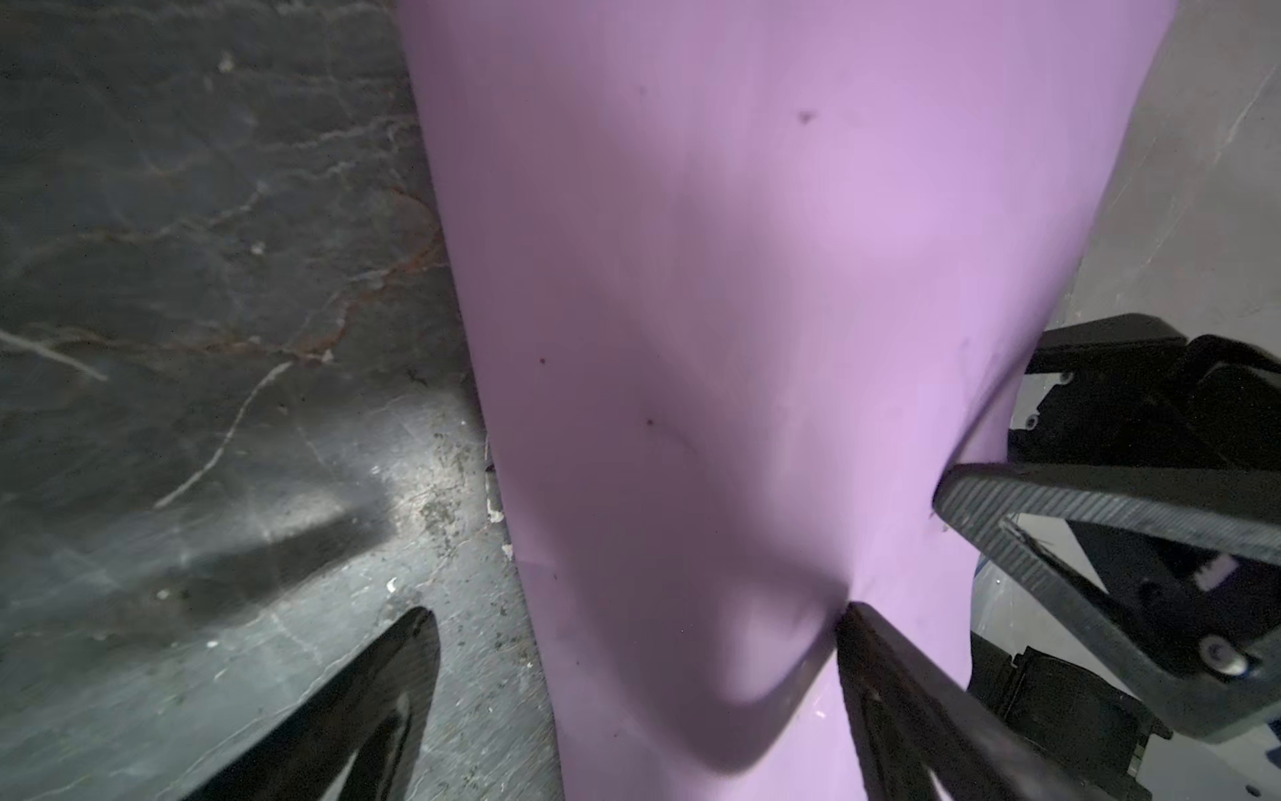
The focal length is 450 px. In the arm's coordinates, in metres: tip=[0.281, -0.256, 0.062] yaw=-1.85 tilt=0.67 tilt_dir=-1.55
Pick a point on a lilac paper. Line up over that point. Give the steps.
Lilac paper: at (767, 204)
Going straight down, the gripper lands at: (532, 523)
Gap right in the image ≈ -0.004 m
Gap up in the image ≈ 0.078 m
Image right, in the arm's axes = (cos(yaw), sin(yaw)) = (cos(-1.85), sin(-1.85)) = (-0.276, -0.961)
Image up, in the arm's axes = (-sin(yaw), cos(yaw)) = (0.961, -0.276)
Move = gap right · image right + gap up · image up = -0.004 · (-0.276, -0.961) + 0.078 · (0.961, -0.276) = (0.076, -0.018) m
Target = tip + move = (0.281, -0.256) + (0.076, -0.018) = (0.357, -0.274) m
Length of the move = √(0.076² + (-0.018)²) = 0.078 m
Lined up before the move (within 0.02 m)? 0.078 ≥ 0.02, so no
